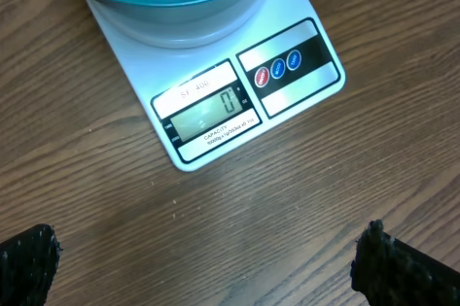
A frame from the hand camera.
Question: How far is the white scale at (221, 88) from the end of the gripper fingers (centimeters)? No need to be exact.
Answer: 16

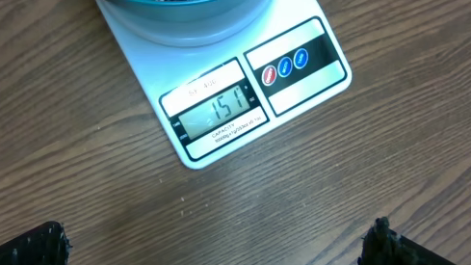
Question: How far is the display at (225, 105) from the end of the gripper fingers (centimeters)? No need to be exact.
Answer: 15

